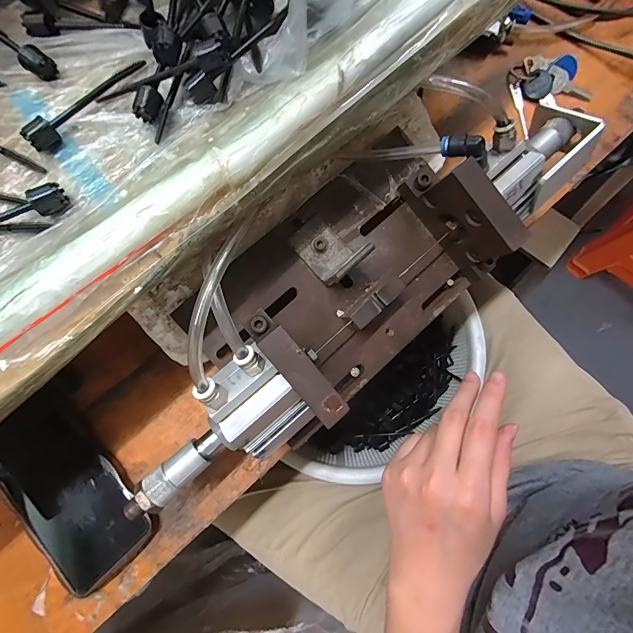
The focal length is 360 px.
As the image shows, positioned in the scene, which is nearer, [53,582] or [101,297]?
[101,297]

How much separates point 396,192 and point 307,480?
0.361 metres

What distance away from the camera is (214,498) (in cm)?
30.4

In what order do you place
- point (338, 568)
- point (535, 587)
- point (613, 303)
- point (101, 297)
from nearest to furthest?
point (101, 297) → point (535, 587) → point (338, 568) → point (613, 303)

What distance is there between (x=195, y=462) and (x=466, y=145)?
0.285 m

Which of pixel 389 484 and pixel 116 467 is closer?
pixel 389 484

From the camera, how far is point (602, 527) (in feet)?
0.704

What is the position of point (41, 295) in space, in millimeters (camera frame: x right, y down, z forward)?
(-139, -11, 183)

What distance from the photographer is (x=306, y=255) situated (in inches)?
11.49

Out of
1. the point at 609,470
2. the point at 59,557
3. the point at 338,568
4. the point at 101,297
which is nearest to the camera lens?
the point at 101,297

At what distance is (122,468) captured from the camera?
12.17 inches

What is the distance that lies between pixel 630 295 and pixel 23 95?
1.352 m

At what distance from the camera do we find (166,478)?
0.239 meters

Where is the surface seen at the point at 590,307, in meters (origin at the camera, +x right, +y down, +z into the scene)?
(0.810, -0.028, 1.071)

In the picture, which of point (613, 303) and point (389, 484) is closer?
point (389, 484)

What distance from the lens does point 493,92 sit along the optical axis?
15.76 inches

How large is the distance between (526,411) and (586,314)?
84.9 centimetres

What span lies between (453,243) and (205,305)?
0.205 meters

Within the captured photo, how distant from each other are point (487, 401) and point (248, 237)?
0.724 feet

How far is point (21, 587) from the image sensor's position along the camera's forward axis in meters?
0.287

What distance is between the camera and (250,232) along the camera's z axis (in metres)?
0.305

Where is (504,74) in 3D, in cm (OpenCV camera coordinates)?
(20.5, -26.5, 39.6)

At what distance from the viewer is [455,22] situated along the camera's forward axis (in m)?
0.232
